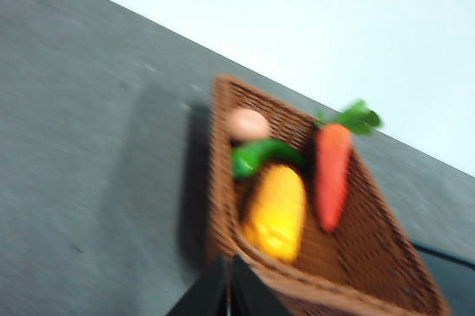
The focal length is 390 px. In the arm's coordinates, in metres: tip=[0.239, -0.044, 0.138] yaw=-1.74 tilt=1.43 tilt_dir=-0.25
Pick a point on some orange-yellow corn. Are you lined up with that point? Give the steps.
Orange-yellow corn: pixel (277, 210)
Going straight down, the gripper lands: below the picture
Error right in the picture ≈ 0.070 m
Error up in the picture ≈ 0.148 m
Picture right, in the arm's axes = (cos(yaw), sin(yaw)) = (cos(-1.74), sin(-1.74)) = (-0.168, -0.986)
Picture up, in the arm's axes = (-sin(yaw), cos(yaw)) = (0.986, -0.168)
Move = error right · picture right + error up · picture up = 0.070 · (-0.168, -0.986) + 0.148 · (0.986, -0.168) = (0.134, -0.094) m
New position = tip + move = (0.239, -0.044) + (0.134, -0.094) = (0.373, -0.138) m
Distance to move = √(0.134² + (-0.094)²) = 0.164 m
Lined up (within 0.02 m)? 0.164 ≥ 0.02, so no
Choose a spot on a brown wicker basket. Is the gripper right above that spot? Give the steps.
Brown wicker basket: pixel (376, 266)
Going straight down, the gripper lands: below the picture
Error right in the picture ≈ 0.188 m
Error up in the picture ≈ 0.167 m
Picture right, in the arm's axes = (cos(yaw), sin(yaw)) = (cos(-1.74), sin(-1.74)) = (-0.168, -0.986)
Picture up, in the arm's axes = (-sin(yaw), cos(yaw)) = (0.986, -0.168)
Move = error right · picture right + error up · picture up = 0.188 · (-0.168, -0.986) + 0.167 · (0.986, -0.168) = (0.133, -0.213) m
New position = tip + move = (0.239, -0.044) + (0.133, -0.213) = (0.372, -0.257) m
Distance to move = √(0.133² + (-0.213)²) = 0.251 m
Lined up (within 0.02 m)? 0.251 ≥ 0.02, so no
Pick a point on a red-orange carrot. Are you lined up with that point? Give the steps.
Red-orange carrot: pixel (331, 175)
Going straight down, the gripper lands: below the picture
Error right in the picture ≈ 0.158 m
Error up in the picture ≈ 0.275 m
Picture right, in the arm's axes = (cos(yaw), sin(yaw)) = (cos(-1.74), sin(-1.74)) = (-0.168, -0.986)
Picture up, in the arm's axes = (-sin(yaw), cos(yaw)) = (0.986, -0.168)
Move = error right · picture right + error up · picture up = 0.158 · (-0.168, -0.986) + 0.275 · (0.986, -0.168) = (0.245, -0.202) m
New position = tip + move = (0.239, -0.044) + (0.245, -0.202) = (0.484, -0.246) m
Distance to move = √(0.245² + (-0.202)²) = 0.318 m
Lined up (within 0.02 m)? 0.318 ≥ 0.02, so no
